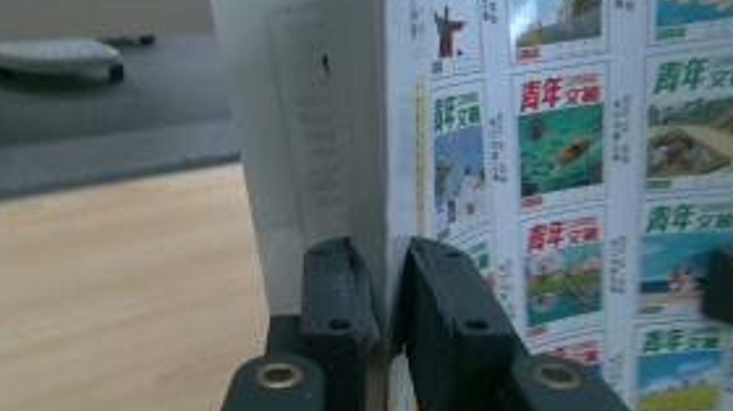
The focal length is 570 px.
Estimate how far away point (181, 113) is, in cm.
168.8
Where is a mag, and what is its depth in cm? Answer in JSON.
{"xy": [702, 82], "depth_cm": 12.9}
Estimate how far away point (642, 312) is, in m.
0.156
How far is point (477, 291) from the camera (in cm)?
8.1
